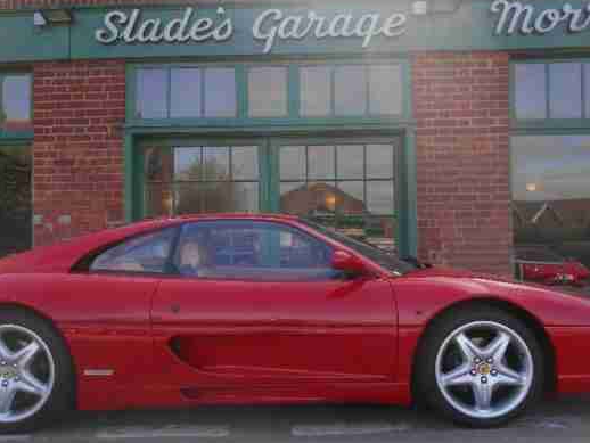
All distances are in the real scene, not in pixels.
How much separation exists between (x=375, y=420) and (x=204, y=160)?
14.6 feet

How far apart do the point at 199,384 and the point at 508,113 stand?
17.4 feet

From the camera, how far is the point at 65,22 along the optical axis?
7.54 m

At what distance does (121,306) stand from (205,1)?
15.8 feet

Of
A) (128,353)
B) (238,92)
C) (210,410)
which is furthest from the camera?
(238,92)

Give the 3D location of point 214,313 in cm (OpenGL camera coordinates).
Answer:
(-44, -51, -374)

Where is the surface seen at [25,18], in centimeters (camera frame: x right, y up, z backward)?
(-305, 229, -761)

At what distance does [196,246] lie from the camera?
3997mm

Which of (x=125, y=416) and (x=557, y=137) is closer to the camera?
(x=125, y=416)

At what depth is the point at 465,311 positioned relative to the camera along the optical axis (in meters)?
3.87

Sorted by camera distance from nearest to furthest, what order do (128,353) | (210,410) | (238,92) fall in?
(128,353) < (210,410) < (238,92)

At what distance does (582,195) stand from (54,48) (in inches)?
418

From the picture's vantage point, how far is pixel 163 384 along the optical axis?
12.3 feet

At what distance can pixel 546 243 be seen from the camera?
12.3m

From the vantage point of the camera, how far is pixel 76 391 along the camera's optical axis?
3761 mm

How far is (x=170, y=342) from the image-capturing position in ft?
12.2

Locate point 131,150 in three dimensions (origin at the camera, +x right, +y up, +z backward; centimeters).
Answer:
(-184, 79, -760)

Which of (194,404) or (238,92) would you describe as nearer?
(194,404)

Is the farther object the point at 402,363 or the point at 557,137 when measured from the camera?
the point at 557,137

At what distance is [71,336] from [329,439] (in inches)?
60.6

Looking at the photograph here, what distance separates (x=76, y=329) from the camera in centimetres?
374

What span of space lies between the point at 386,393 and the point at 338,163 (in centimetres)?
432

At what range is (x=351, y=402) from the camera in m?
4.28
